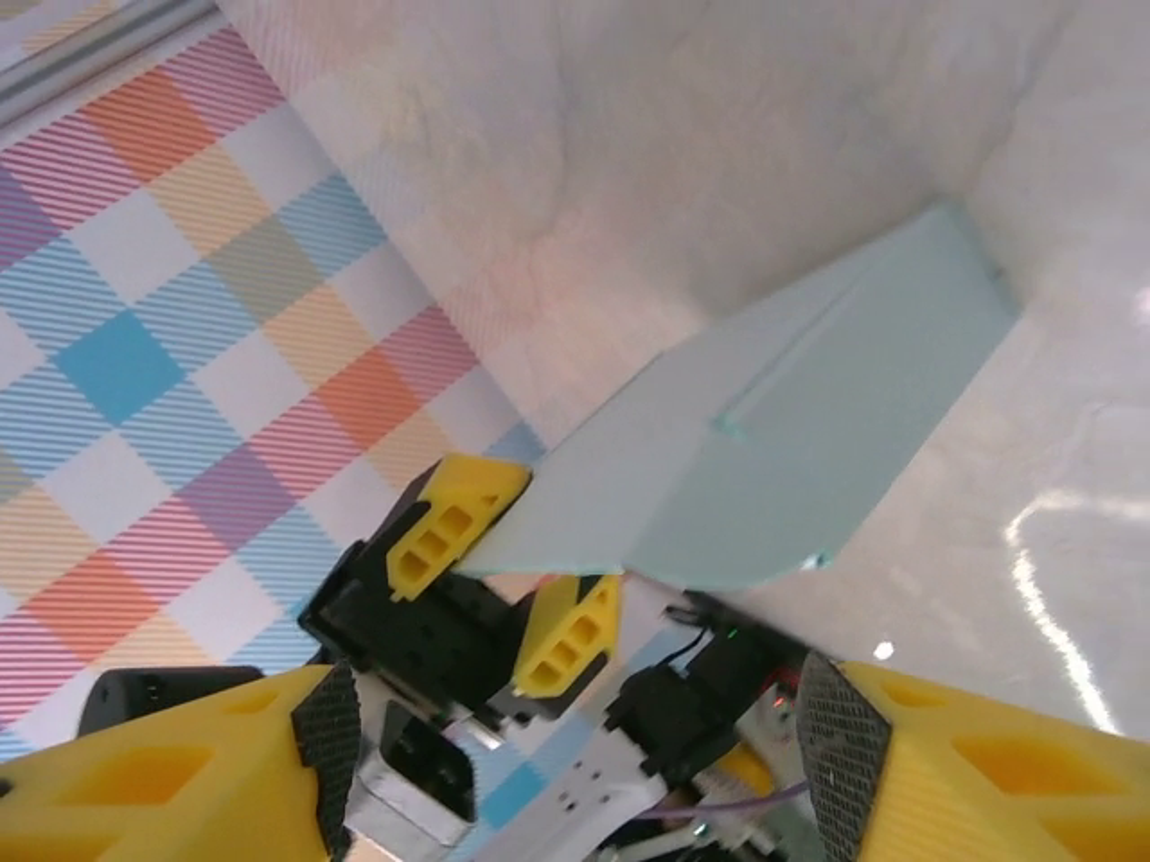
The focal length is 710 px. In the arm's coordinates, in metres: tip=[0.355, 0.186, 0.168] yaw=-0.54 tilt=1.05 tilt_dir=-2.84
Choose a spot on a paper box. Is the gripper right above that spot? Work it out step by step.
Paper box: pixel (791, 431)
Where the gripper would land: right of the picture
Offset right in the picture ~ -0.013 m
Offset up in the picture ~ -0.045 m
Picture right, in the arm's axes = (cos(yaw), sin(yaw)) = (cos(-0.54), sin(-0.54)) = (0.858, -0.514)
Picture up, in the arm's axes = (-sin(yaw), cos(yaw)) = (0.514, 0.858)
Move = offset right * picture right + offset up * picture up = -0.013 * (0.858, -0.514) + (-0.045) * (0.514, 0.858) = (-0.034, -0.032) m
Goal = tip + move = (0.355, 0.186) + (-0.034, -0.032) = (0.321, 0.154) m
Distance to move = sqrt((-0.034)**2 + (-0.032)**2) = 0.047 m
Lined up (within 0.02 m)? 0.047 >= 0.02, so no
